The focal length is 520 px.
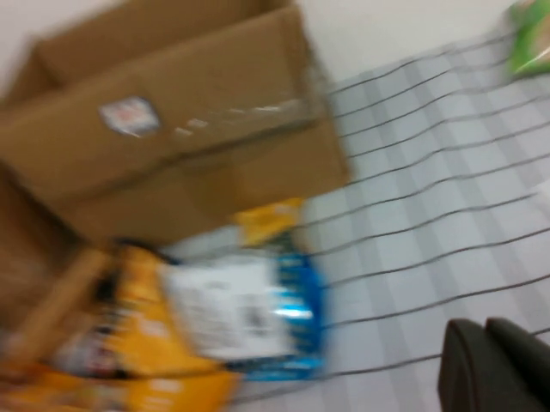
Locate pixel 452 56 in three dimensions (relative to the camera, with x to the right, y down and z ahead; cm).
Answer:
(20.6, -18.6, 60.5)

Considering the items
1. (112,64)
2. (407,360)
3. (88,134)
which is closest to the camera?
(407,360)

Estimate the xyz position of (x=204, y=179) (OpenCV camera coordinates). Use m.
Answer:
(-0.063, -0.034, 0.477)

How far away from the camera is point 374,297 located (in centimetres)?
40.9

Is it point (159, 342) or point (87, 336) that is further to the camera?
point (87, 336)

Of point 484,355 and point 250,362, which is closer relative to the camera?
point 484,355

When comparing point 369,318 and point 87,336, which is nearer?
point 369,318

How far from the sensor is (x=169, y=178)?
18.51 inches

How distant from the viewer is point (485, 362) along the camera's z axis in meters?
0.093

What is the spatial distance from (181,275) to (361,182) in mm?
204

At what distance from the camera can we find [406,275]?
414 millimetres

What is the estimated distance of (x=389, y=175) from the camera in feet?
1.645

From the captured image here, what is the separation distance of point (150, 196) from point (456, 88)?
1.119 feet

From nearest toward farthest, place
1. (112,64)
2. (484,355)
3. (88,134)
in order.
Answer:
(484,355) < (88,134) < (112,64)

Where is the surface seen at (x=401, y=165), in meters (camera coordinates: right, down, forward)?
(0.125, -0.051, 0.507)

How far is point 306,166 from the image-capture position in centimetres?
48.0

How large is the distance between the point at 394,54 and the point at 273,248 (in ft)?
1.102

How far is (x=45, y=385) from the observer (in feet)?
1.358

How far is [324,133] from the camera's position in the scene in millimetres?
458

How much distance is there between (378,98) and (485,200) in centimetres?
20.6

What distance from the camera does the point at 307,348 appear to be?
14.68 inches

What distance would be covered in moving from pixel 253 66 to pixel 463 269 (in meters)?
0.223

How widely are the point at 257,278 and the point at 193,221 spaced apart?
15.6 centimetres
